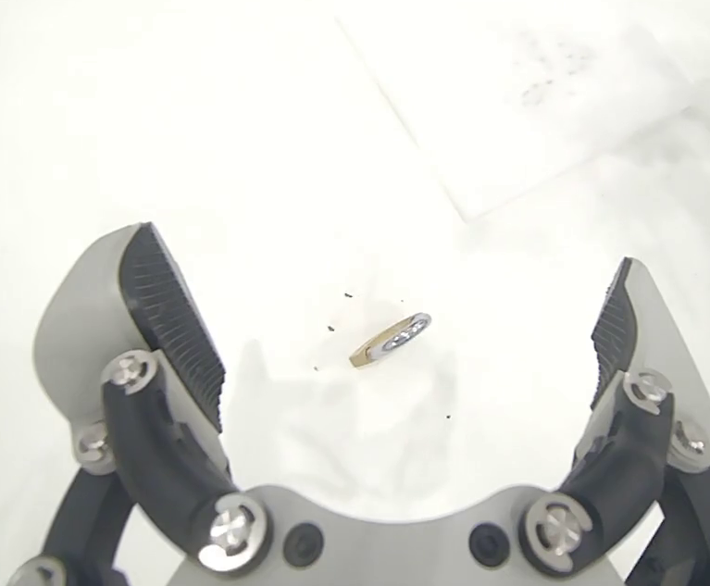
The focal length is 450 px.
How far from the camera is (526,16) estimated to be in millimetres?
359

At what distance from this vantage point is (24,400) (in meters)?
0.248

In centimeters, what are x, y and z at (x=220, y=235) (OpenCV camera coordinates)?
(-8.2, -3.6, 28.1)

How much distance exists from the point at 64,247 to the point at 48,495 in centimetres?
12.9

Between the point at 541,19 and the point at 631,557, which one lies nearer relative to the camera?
the point at 631,557

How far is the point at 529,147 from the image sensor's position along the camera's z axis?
13.09 inches

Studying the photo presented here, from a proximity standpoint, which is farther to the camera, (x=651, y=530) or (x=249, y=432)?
(x=651, y=530)

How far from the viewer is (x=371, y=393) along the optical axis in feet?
0.916

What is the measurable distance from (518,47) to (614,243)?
0.188 meters

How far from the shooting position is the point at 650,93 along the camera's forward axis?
36.9 cm

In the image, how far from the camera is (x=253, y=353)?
27.2 cm

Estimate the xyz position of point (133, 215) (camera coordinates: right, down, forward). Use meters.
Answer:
(-0.132, -0.047, 0.273)

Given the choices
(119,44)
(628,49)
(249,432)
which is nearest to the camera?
(249,432)

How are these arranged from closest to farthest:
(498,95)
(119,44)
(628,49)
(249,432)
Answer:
(249,432), (119,44), (498,95), (628,49)

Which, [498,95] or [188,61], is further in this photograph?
[498,95]

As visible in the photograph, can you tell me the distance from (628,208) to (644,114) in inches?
4.09

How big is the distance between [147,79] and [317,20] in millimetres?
132

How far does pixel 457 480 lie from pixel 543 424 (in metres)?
0.071

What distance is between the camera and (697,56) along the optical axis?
394mm

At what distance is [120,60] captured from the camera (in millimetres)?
290

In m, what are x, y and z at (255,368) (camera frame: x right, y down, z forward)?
(-0.057, 0.043, 0.271)

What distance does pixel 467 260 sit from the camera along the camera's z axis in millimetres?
307

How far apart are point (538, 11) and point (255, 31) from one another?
0.256 m
